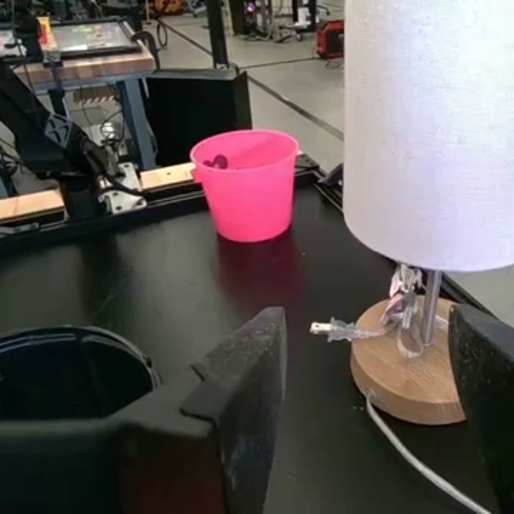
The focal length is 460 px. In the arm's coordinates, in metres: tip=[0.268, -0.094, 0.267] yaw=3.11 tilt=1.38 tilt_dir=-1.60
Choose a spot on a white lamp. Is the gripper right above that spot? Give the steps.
White lamp: pixel (471, 129)
Going straight down, the gripper lands: below the picture
Gap right in the picture ≈ 0.073 m
Gap up in the picture ≈ 0.169 m
Picture right, in the arm's axes = (cos(yaw), sin(yaw)) = (cos(3.11), sin(3.11)) = (-1.000, 0.032)
Picture up, in the arm's axes = (-sin(yaw), cos(yaw)) = (-0.032, -1.000)
Move = gap right · picture right + gap up · picture up = 0.073 · (-1.000, 0.032) + 0.169 · (-0.032, -1.000) = (-0.078, -0.167) m
New position = tip + move = (0.268, -0.094) + (-0.078, -0.167) = (0.190, -0.261) m
Distance to move = √((-0.078)² + (-0.167)²) = 0.184 m
Lined up (within 0.02 m)? 0.184 ≥ 0.02, so no
